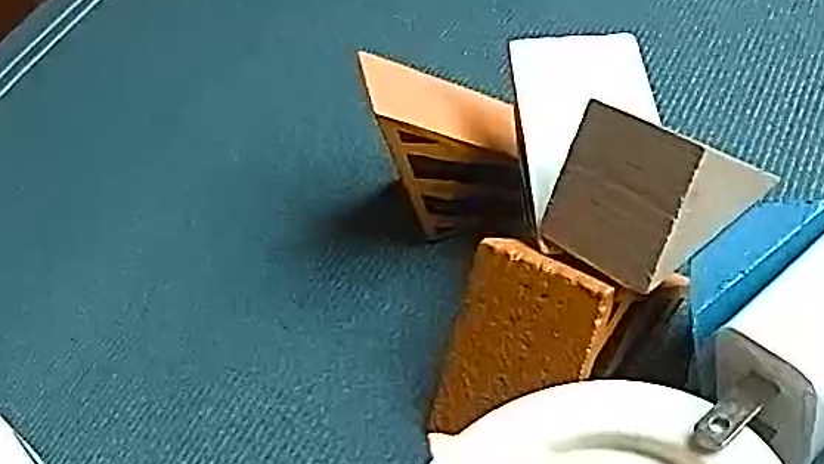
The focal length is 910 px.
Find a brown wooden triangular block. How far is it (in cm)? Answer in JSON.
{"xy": [643, 198], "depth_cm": 15.9}
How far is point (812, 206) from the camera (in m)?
0.163
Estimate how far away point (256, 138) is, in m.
0.265
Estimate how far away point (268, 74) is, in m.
0.289
